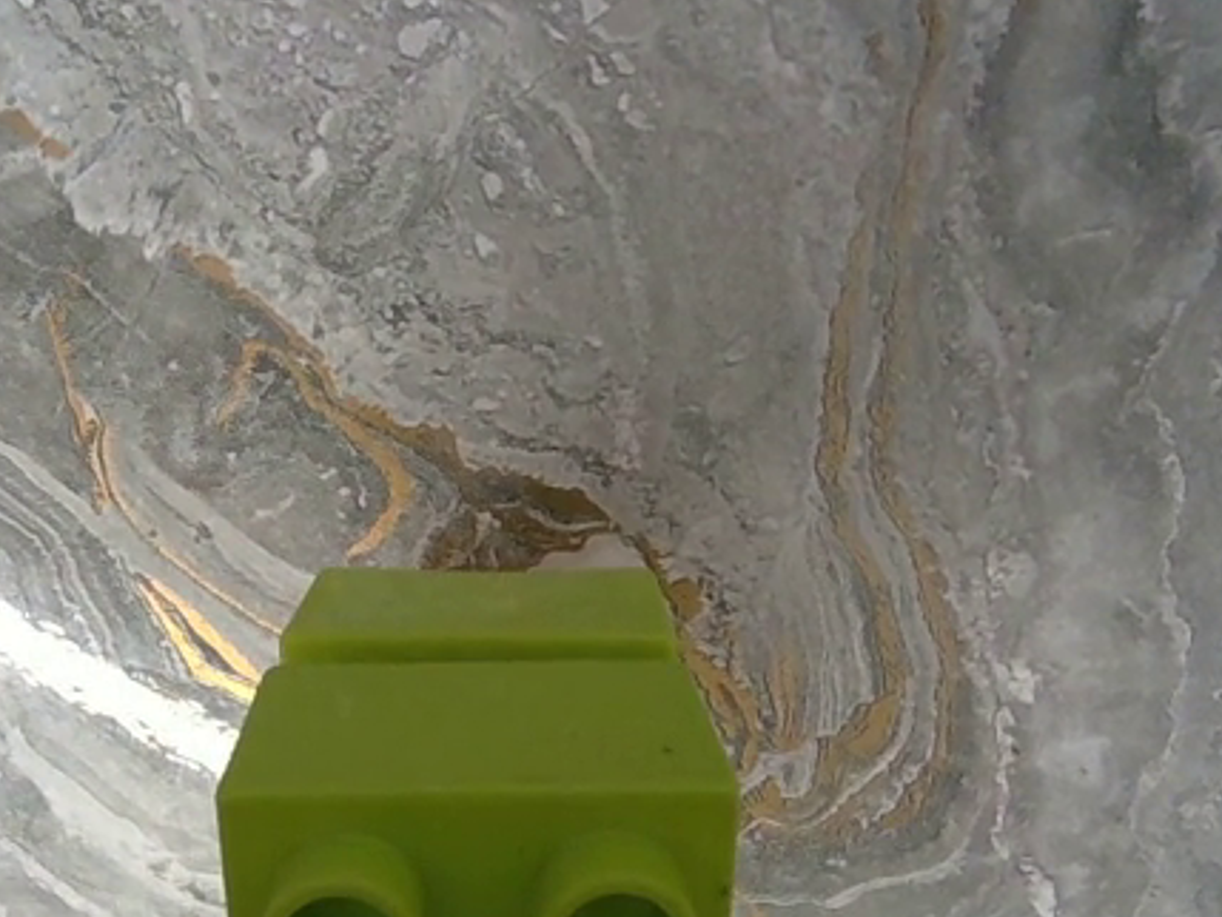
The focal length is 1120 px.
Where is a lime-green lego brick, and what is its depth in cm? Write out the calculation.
Position in the image: (363, 616)
Edge pixels: (294, 615), (667, 610)
Apparent size = √((667 − 294)² + (615 − 610)²) = 373 px
Physical size ≈ 3.2 cm
Distance from the camera = focal length × physical size / apparent size = 1120 × 3.2 / 373 = 9.6 cm
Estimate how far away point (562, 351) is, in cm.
13.7
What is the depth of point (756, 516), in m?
0.142
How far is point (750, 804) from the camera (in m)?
0.154
